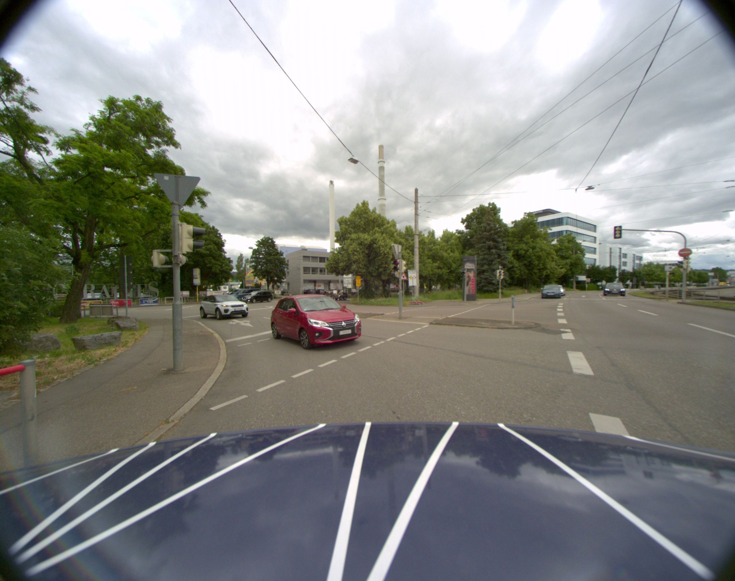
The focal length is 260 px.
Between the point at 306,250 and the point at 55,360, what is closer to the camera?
the point at 55,360

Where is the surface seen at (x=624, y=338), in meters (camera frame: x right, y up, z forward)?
(6.66, -1.18, 6.73)

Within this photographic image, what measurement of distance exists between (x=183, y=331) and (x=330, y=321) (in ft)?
30.4

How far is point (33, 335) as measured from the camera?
16.0 ft

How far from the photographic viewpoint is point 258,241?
4949 cm

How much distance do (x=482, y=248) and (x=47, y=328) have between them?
35.7 m

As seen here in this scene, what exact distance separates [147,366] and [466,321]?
1048 cm

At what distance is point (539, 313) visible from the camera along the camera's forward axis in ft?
44.5

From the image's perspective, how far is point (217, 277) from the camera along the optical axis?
45.3 m

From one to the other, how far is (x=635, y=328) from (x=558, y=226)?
83299mm

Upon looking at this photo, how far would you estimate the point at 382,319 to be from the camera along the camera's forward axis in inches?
558

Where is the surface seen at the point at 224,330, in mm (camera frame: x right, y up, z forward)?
(-7018, -1823, 12567)

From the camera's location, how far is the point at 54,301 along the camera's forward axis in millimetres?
4921

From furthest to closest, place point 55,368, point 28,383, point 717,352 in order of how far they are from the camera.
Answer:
point 55,368 → point 717,352 → point 28,383

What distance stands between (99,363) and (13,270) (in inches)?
102

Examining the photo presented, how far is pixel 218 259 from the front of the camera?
41.8 m

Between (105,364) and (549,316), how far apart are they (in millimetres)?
15796

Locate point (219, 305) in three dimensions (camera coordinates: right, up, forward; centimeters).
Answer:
(-968, -77, 1674)

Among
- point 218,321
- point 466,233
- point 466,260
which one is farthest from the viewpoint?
point 466,233

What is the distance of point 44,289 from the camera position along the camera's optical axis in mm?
4983

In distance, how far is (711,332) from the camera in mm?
7065

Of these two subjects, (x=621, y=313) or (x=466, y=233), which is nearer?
(x=621, y=313)

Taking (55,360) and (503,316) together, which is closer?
(55,360)
